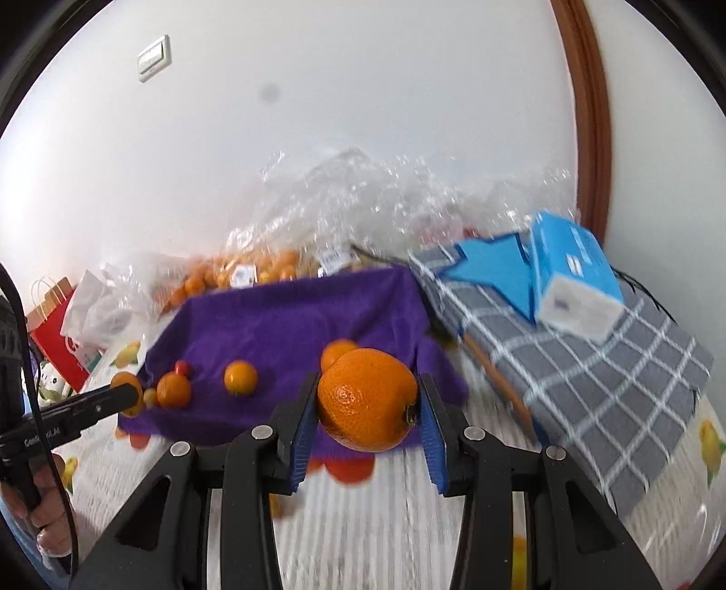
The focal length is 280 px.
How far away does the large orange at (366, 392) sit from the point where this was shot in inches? 3.9 inches
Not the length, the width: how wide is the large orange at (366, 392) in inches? 1.4 inches
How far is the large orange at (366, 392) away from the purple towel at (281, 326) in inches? 10.0 inches
